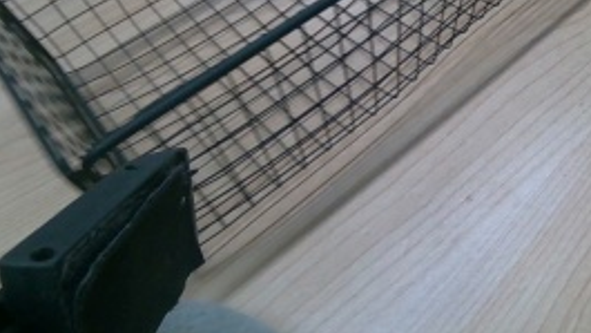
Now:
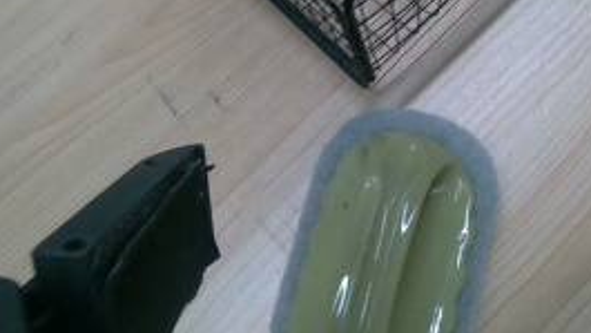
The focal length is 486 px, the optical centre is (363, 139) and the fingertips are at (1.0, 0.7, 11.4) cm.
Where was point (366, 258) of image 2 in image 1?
out of view
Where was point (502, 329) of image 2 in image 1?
out of view
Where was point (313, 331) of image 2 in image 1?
out of view
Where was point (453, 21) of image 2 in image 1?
[306, 194]
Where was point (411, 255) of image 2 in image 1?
out of view
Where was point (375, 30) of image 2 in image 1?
[212, 199]
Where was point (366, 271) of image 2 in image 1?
out of view
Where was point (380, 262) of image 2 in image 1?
out of view
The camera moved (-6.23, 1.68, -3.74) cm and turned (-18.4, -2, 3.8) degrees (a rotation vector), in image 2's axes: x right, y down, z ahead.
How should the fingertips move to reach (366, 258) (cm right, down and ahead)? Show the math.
In image 1: out of view, so can't triangulate
Depth ≈ 18.8 cm
Right of the camera = (x − centre x) × depth ÷ focal length = (366 − 363) × 18.8 ÷ 486 = 0.1 cm
Down from the camera = (y − centre y) × depth ÷ focal length = (258 − 139) × 18.8 ÷ 486 = 4.6 cm
From the fingertips = (right, down, depth) − fingertips = (0.1, 4.6, 18.8) − (1.0, 0.7, 11.4) = (-0.9, 3.9, 7.4) cm
Between the fingers? no
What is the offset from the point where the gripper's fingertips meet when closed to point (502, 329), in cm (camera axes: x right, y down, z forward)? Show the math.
In image 1: out of view, so can't triangulate
Depth ≈ 20.1 cm
Right of the camera = (x − centre x) × depth ÷ focal length = (502 − 363) × 20.1 ÷ 486 = 5.7 cm
Down from the camera = (y − centre y) × depth ÷ focal length = (329 − 139) × 20.1 ÷ 486 = 7.9 cm
From the fingertips = (right, down, depth) − fingertips = (5.7, 7.9, 20.1) − (1.0, 0.7, 11.4) = (4.7, 7.2, 8.7) cm
Between the fingers? no
